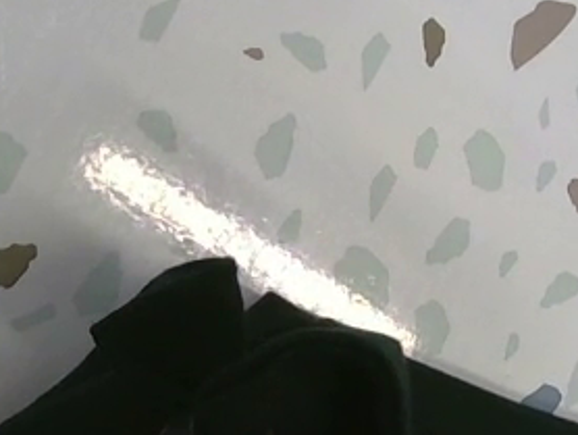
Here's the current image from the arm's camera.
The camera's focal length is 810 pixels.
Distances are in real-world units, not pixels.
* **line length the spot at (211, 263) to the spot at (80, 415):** 4.8 centimeters
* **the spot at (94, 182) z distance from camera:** 19.3 centimeters
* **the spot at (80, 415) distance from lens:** 17.8 centimeters
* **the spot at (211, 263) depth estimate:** 19.7 centimeters
